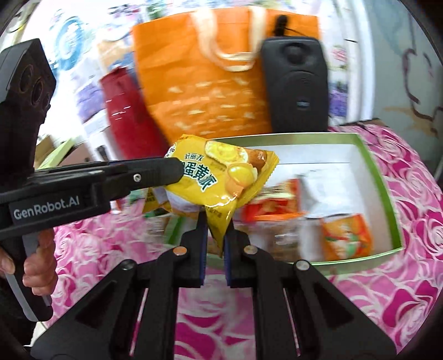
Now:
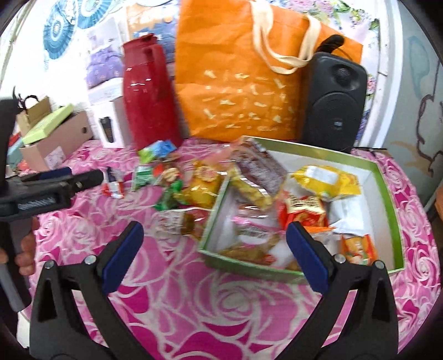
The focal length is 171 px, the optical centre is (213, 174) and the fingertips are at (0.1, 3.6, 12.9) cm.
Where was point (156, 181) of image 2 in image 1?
[144, 195]
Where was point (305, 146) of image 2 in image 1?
[271, 135]
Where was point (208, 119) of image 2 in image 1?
[183, 131]
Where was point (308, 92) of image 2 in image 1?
[266, 81]
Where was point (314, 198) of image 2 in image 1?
[281, 185]
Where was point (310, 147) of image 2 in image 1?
[277, 135]
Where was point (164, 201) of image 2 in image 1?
[151, 210]
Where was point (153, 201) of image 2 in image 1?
[144, 211]
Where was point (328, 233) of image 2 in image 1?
[298, 219]
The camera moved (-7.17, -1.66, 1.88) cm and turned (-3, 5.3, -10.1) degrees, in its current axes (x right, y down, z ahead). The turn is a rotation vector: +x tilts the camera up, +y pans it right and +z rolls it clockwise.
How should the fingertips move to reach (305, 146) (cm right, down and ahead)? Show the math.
Match in image 1: (271, 135)
Lens distortion: too large to triangulate
Depth by eye ≈ 25.9 cm
Right of the camera ≈ 15.6 cm
Down from the camera ≈ -4.7 cm
Offset = (right, down, depth) - fingertips = (15.6, -4.7, 25.9) - (0.1, 3.6, 12.9) = (15.5, -8.3, 13.0) cm
Would closing now pinch that exact spot? no
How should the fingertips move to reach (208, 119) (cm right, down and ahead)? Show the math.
Match in image 1: (183, 131)
Lens distortion: small
With the camera's turn undone = (183, 131) rotated by (3, -5.3, 10.1) degrees = (175, 114)
Parallax in x = 175 - 208 = -33 px
Pixels from centre = 175 - 213 = -38 px
Depth = (focal length · move right - pixels from centre · move ahead) / parallax = (171 · (-7.17) - (-38) · 1.88) / (-33) = (-1226.07 - (-71.44)) / (-33) = -1154.63 / (-33) = 35.0 cm
Right of the camera ≈ -1.0 cm
Down from the camera ≈ -11.6 cm
Offset = (right, down, depth) - fingertips = (-1.0, -11.6, 35.0) - (0.1, 3.6, 12.9) = (-1.1, -15.2, 22.1) cm
Would closing now pinch that exact spot? no
